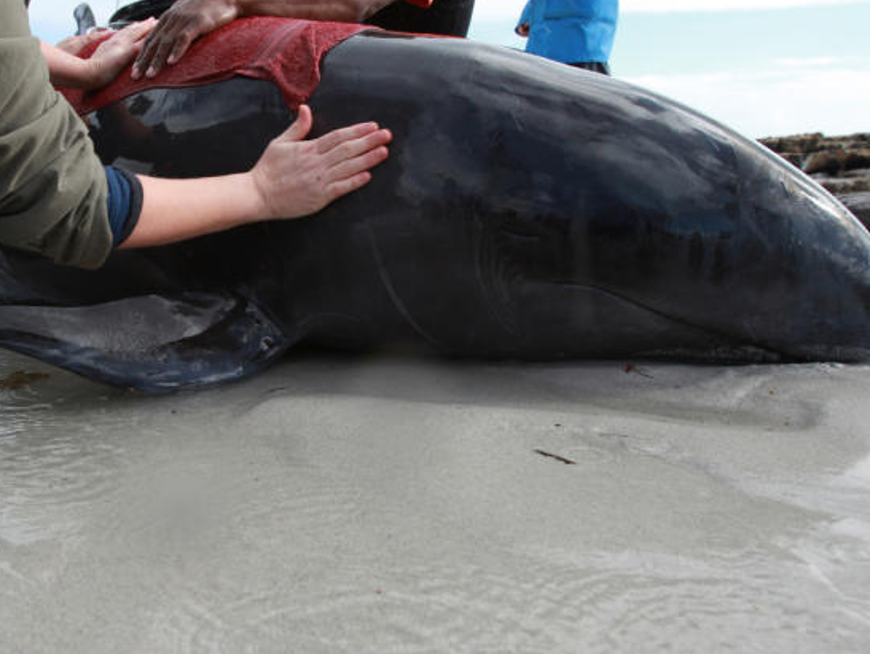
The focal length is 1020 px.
### Depth to the red cloth on whale, please. Reply in plain English.
The red cloth on whale lies at roughly 1.46m from the camera.

